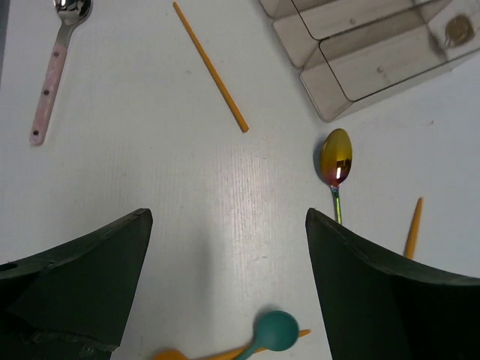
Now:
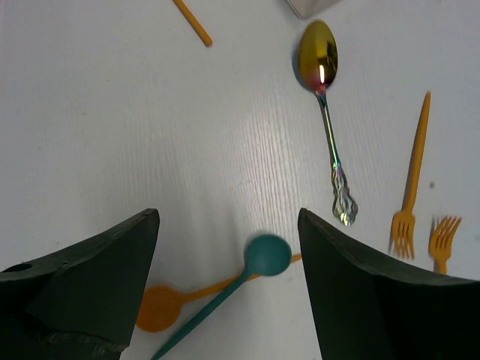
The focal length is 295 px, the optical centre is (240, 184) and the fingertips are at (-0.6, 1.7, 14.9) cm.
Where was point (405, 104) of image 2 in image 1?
[402, 204]
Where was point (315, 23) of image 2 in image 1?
[337, 130]
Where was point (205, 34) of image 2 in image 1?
[243, 121]
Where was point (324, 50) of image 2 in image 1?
[343, 156]
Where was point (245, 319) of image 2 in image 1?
out of view
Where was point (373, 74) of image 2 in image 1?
[379, 176]
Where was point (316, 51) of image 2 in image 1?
[337, 154]
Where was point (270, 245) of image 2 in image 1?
[279, 321]
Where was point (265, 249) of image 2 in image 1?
[274, 324]
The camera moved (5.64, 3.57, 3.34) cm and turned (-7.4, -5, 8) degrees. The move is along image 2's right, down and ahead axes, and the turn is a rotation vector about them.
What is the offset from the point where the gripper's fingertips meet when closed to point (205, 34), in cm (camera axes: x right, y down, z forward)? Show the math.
In image 1: (243, 121)
Lens distortion: small
Corrected for the turn = (243, 121) rotated by (7.4, 5, -8) degrees = (257, 78)
Disparity in x = 257 - 205 = 52 px
Pixels from centre = 257 - 240 = 17 px
Depth = (focal length × move right - pixels from centre × move ahead) / disparity = (295 × 5.64 - 17 × 3.34) / 52 = (1663.8 - 56.78) / 52 = 1607.02 / 52 = 30.9 cm
Right of the camera = (x - centre x) × depth / focal length = (205 - 240) × 30.9 / 295 = -3.7 cm
Down from the camera = (y - centre y) × depth / focal length = (34 - 184) × 30.9 / 295 = -15.7 cm
Offset = (right, down, depth) - fingertips = (-3.7, -15.7, 30.9) - (-0.6, 1.7, 14.9) = (-3.1, -17.4, 16.0) cm
Between the fingers? no
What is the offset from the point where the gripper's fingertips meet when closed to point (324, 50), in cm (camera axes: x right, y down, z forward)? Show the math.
In image 1: (343, 156)
Lens distortion: small
Corrected for the turn = (343, 156) rotated by (7.4, 5, -8) degrees = (368, 98)
Disparity in y = 98 - 50 = 48 px
Pixels from centre = 98 - 184 = -86 px
Depth = (focal length × move down - pixels from centre × move ahead) / disparity = (295 × 3.57 - (-86) × 3.34) / 48 = (1053.15 - (-287.24)) / 48 = 1340.39 / 48 = 27.9 cm
Right of the camera = (x - centre x) × depth / focal length = (324 - 240) × 27.9 / 295 = 7.9 cm
Down from the camera = (y - centre y) × depth / focal length = (50 - 184) × 27.9 / 295 = -12.7 cm
Offset = (right, down, depth) - fingertips = (7.9, -12.7, 27.9) - (-0.6, 1.7, 14.9) = (8.5, -14.4, 13.0) cm
Between the fingers? no
